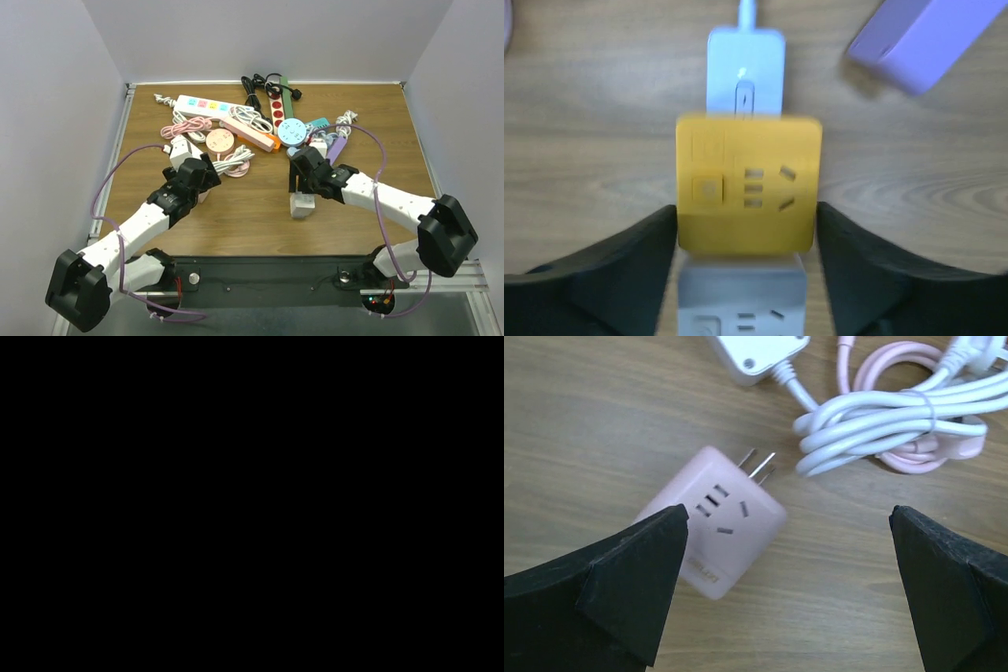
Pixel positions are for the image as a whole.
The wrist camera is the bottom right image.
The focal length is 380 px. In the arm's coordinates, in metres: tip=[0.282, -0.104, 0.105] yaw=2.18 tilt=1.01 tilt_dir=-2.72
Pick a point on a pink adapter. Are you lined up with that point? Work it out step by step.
Pink adapter: pixel (717, 525)
Where the gripper would land if lowered straight down: (771, 513)
Offset right in the picture ~ -0.026 m
Offset up in the picture ~ -0.005 m
Picture right, in the arm's axes = (cos(yaw), sin(yaw)) = (cos(2.18), sin(2.18)) = (-0.572, 0.820)
Picture up, in the arm's axes = (-sin(yaw), cos(yaw)) = (-0.820, -0.572)
Move = offset right * picture right + offset up * picture up = -0.026 * (-0.572, 0.820) + (-0.005) * (-0.820, -0.572) = (0.019, -0.018) m
New position = tip + move = (0.282, -0.104) + (0.019, -0.018) = (0.301, -0.122) m
Distance to move = sqrt(0.019**2 + (-0.018)**2) = 0.026 m
Lined up (within 0.02 m)? 0.026 >= 0.02, so no
